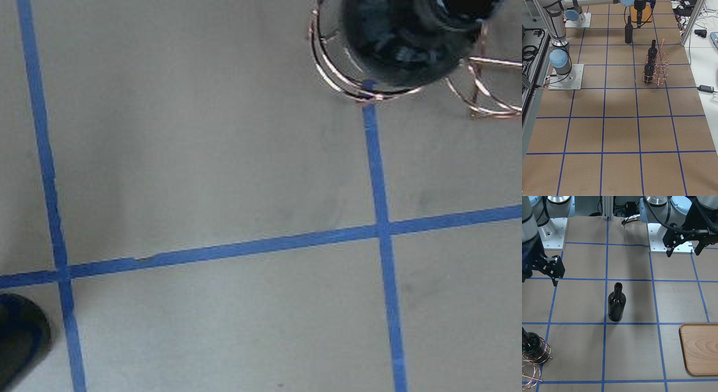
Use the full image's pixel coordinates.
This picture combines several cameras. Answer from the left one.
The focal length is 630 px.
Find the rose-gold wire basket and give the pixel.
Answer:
(517, 89)

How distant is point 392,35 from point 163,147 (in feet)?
0.764

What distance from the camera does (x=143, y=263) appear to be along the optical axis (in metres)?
0.485

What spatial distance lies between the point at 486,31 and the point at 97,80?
28.9 cm

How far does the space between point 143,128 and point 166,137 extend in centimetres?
1.9

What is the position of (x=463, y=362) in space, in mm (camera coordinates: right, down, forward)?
(157, 129, 483)

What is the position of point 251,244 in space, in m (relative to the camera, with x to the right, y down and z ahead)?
(-0.007, 0.036, 0.480)

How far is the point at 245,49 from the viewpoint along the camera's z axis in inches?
18.38

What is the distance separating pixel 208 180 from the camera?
47.7 centimetres

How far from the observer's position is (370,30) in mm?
296

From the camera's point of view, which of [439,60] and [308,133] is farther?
[308,133]

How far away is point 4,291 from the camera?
0.491 metres

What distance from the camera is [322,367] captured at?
48.7 cm

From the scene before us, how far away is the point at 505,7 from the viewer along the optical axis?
456mm

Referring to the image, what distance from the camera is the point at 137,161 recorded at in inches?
18.81

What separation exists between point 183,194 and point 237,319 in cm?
10.3

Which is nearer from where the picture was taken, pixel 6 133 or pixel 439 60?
pixel 439 60
